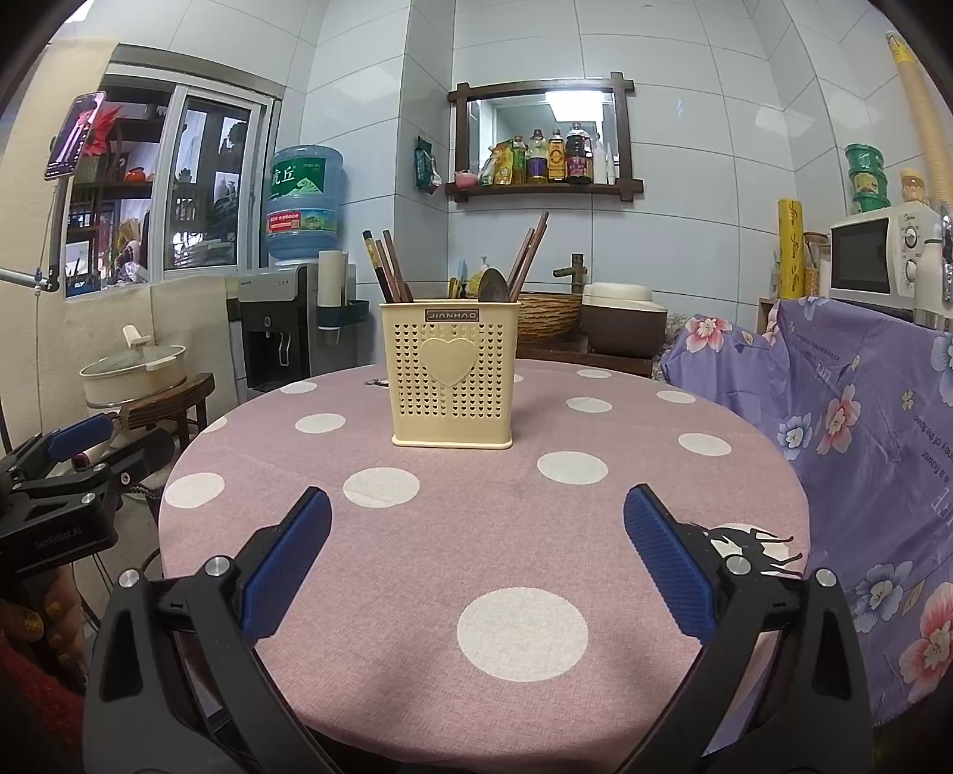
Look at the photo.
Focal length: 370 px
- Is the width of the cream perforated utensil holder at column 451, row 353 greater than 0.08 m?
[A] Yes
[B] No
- [A]
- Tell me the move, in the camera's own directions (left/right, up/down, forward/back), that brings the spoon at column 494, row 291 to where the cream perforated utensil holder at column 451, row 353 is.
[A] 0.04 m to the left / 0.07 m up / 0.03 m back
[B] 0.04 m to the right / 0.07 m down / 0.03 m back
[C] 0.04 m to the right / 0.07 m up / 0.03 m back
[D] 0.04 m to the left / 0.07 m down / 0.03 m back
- [D]
